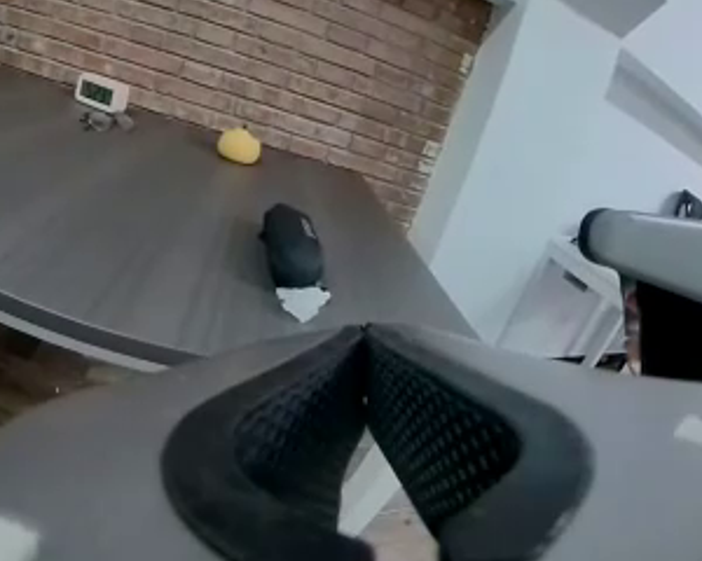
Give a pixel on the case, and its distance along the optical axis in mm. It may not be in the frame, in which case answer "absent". (293, 244), 409 mm
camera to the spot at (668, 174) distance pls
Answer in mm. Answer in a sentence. Along the camera's viewing axis, the spot at (668, 174) is 1394 mm out.
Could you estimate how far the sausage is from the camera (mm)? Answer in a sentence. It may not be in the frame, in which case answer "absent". absent
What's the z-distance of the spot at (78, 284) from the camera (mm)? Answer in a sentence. The camera sees the spot at (78, 284) at a depth of 300 mm.
